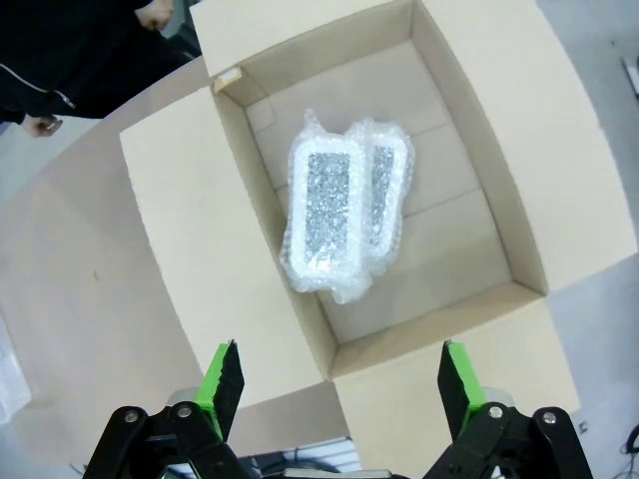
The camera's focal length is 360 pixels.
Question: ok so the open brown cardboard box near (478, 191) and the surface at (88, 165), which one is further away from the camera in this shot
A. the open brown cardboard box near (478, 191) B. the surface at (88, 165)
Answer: B. the surface at (88, 165)

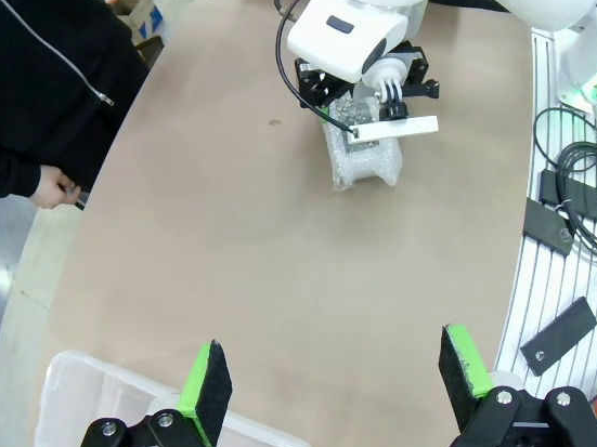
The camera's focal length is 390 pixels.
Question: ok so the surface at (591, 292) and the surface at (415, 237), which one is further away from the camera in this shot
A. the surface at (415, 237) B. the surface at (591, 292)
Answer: B. the surface at (591, 292)

